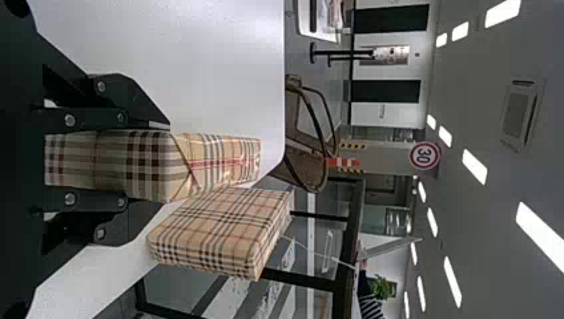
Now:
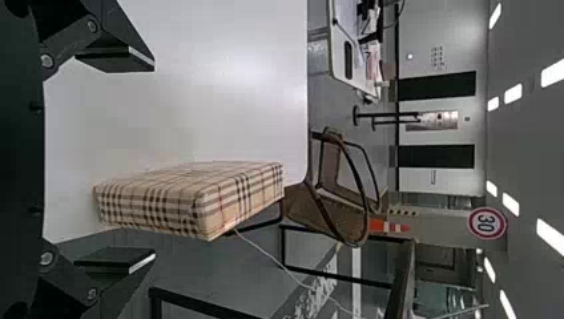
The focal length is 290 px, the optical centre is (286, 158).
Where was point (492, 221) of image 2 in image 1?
[429, 153]
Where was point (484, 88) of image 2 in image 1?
[435, 23]
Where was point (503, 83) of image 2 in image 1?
[452, 19]
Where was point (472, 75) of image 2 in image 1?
[426, 8]
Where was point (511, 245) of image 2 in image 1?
[441, 172]
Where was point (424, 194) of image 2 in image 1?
[373, 128]
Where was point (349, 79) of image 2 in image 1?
[313, 32]
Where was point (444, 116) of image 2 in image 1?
[396, 51]
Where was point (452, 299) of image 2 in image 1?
[390, 217]
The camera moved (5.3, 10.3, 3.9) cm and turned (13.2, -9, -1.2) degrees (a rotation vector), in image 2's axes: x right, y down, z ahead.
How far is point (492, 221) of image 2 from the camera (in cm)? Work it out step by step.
In image 1: (429, 153)
Lens distortion: small
Corrected for the turn = (429, 153) rotated by (-13.2, 9, 1.2) degrees = (495, 228)
Disparity in y = 228 - 221 = 7 px, too small to triangulate
Depth by eye ≈ 399.3 cm
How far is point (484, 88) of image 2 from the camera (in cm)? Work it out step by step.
In image 1: (435, 23)
Lens distortion: small
Corrected for the turn = (435, 23) rotated by (-13.2, 9, 1.2) degrees = (486, 92)
Disparity in y = 92 - 88 = 4 px, too small to triangulate
Depth by eye ≈ 859.8 cm
